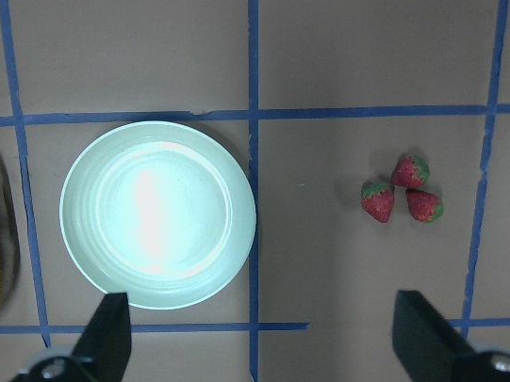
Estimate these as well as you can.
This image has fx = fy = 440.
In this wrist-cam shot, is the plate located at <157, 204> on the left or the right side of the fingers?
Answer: That's left.
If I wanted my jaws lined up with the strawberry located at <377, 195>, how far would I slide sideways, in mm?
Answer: Probably 129 millimetres to the right.
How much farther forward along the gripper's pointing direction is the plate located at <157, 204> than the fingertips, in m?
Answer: 0.300 metres.
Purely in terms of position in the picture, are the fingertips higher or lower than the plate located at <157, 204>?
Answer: The fingertips are lower in the picture.
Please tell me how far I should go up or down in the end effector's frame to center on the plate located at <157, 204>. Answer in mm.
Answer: You'd move 31 millimetres down.
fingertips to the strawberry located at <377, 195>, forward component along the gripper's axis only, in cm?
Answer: Close to 28.4 centimetres.
